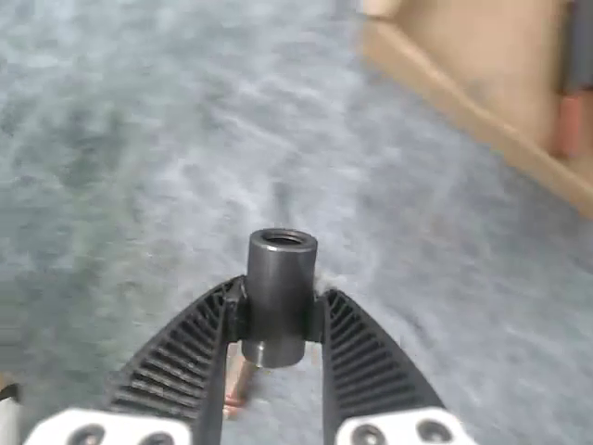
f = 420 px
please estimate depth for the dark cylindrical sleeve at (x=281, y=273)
Close to 11.4 centimeters.
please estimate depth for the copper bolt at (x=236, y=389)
Close to 20.5 centimeters.
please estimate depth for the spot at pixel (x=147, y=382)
Close to 8.6 centimeters.
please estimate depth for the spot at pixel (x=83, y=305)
Close to 20.4 centimeters.
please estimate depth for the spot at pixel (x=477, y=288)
Close to 19.8 centimeters.
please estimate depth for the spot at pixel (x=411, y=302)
Close to 20.0 centimeters.
